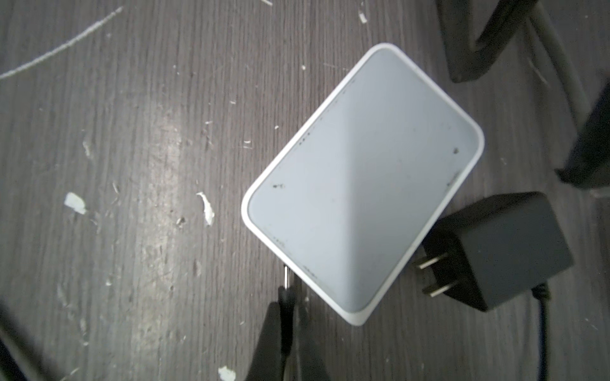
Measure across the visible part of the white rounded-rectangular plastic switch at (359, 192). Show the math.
Real size ≈ 12.9 cm
Endpoints: (293, 270), (445, 94)
Size in the image = √((445 - 293)² + (270 - 94)²) = 233 px
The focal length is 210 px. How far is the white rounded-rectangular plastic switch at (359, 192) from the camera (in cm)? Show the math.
Distance = focal length × real size / size in the image = 210 × 12.9 / 233 = 11.6 cm
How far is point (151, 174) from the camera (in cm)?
10.7
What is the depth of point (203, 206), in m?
0.11
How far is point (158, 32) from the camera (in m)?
0.11
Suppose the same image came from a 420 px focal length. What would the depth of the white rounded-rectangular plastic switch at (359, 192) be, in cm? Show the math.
Distance = focal length × real size / size in the image = 420 × 12.9 / 233 = 23.3 cm
